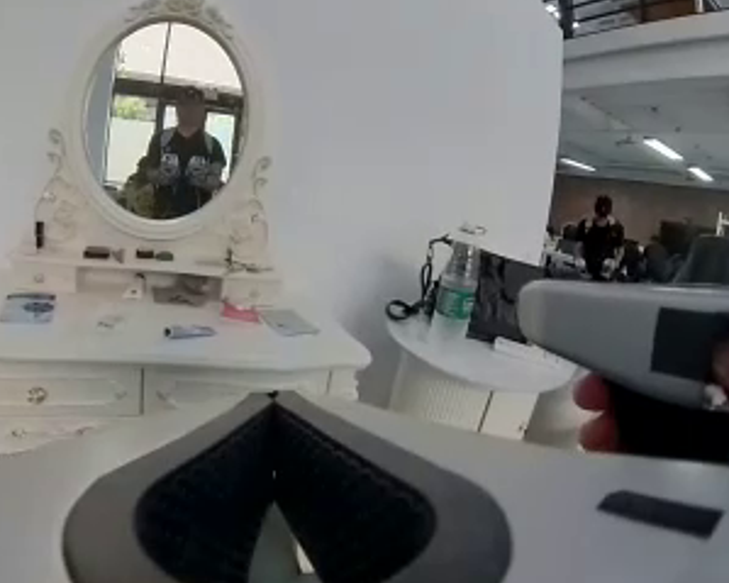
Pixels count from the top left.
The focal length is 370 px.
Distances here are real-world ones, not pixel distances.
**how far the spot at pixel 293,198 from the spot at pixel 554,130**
143.4 centimetres

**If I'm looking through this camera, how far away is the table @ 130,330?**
67.2 centimetres

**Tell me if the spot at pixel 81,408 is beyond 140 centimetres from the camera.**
no

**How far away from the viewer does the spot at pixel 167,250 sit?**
92.5 centimetres

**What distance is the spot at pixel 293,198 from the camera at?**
107.5 centimetres

